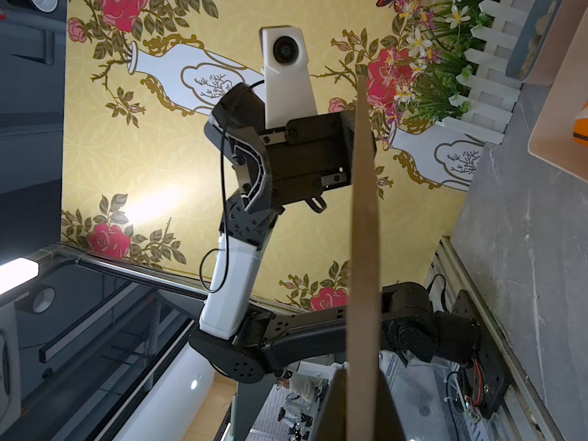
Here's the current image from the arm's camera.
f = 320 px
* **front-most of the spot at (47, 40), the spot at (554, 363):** The spot at (554, 363)
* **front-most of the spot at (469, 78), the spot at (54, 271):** The spot at (469, 78)
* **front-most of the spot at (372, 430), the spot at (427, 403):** The spot at (372, 430)
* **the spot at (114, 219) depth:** 873 mm
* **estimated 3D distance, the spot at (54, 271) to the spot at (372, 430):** 968 mm
